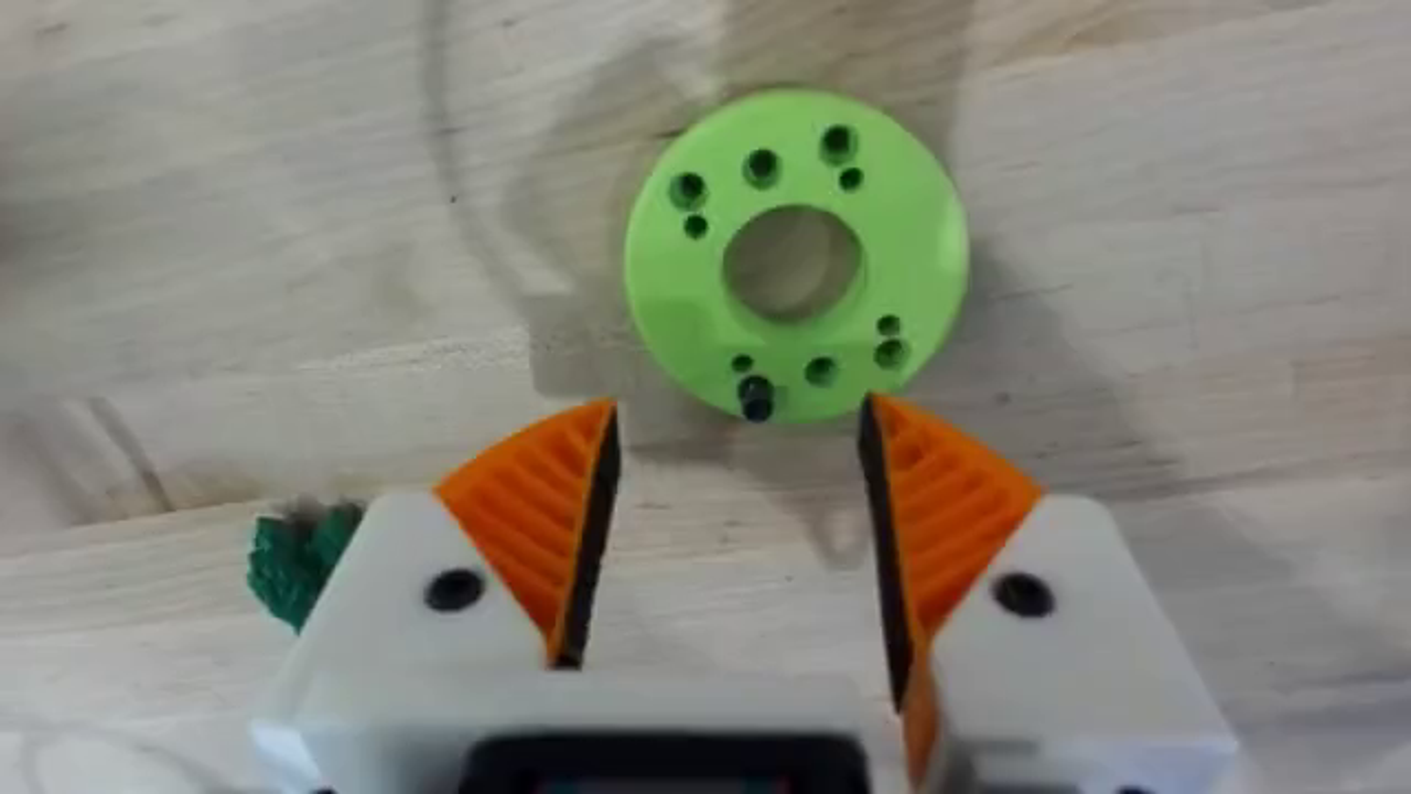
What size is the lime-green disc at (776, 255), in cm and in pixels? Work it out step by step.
Real span ~ 8.7 cm
Edge pixels: (625, 255), (966, 255)
Apparent span = 966 - 625 = 341 px
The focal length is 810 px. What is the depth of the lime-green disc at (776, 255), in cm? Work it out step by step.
Distance from the camera = focal length * real span / apparent span = 810 * 8.7 / 341 = 20.7 cm
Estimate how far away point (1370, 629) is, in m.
0.272
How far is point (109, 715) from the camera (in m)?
0.325
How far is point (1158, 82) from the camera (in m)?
0.202
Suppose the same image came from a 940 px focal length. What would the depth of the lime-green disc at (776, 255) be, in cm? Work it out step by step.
Distance from the camera = focal length * real span / apparent span = 940 * 8.7 / 341 = 24.0 cm
